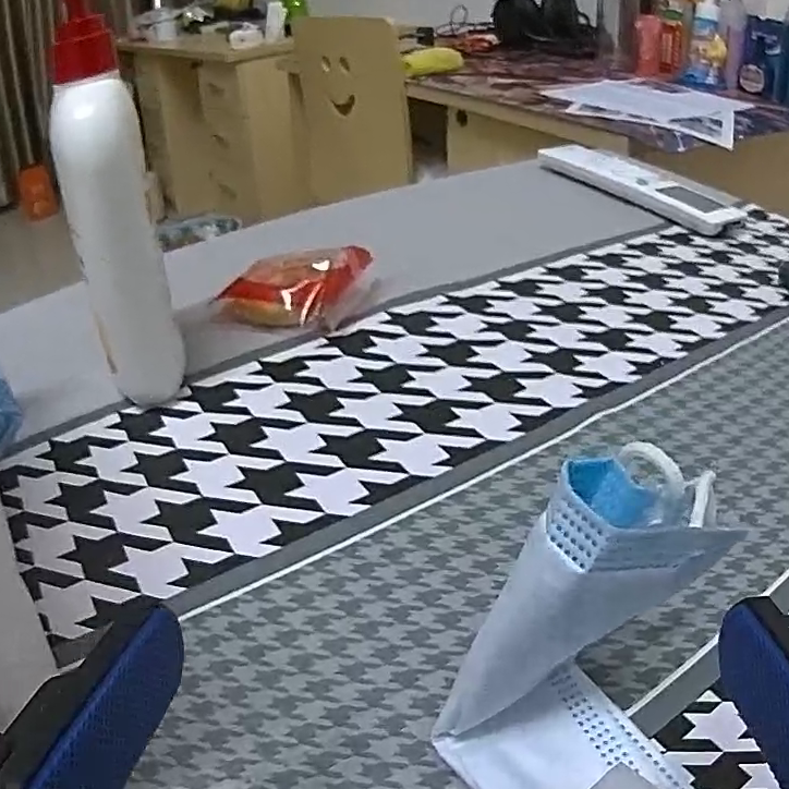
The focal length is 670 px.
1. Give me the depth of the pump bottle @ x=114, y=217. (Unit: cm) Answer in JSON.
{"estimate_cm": 22.8}
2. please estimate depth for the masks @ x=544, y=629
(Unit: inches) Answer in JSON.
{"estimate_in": 5.2}
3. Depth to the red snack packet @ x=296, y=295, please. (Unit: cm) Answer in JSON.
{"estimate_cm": 32.2}
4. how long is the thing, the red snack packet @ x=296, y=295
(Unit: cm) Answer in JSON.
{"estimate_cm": 7.6}
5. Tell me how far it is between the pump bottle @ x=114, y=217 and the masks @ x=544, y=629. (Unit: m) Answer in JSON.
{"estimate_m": 0.213}
